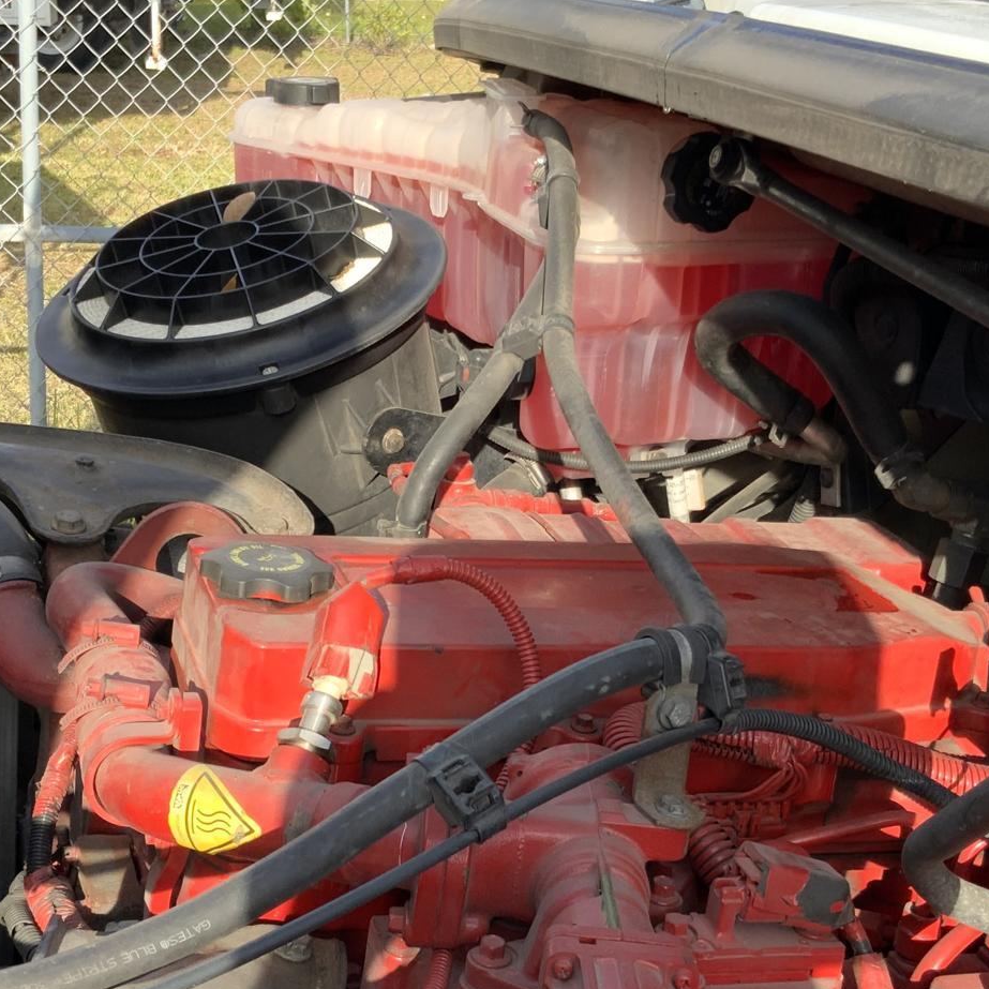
How long is the oil filler cap, as best you can tell, in m? Answer: Somewhere around 0.09 meters.
Does a 0.2 meters opening suffice to grasp the black air intake cover @ (259, 332) across its width? (Y/N) Answer: N
Which is farther from the spot the photo was taken from, the black air intake cover @ (259, 332) or the oil filler cap? Answer: Probably the black air intake cover.
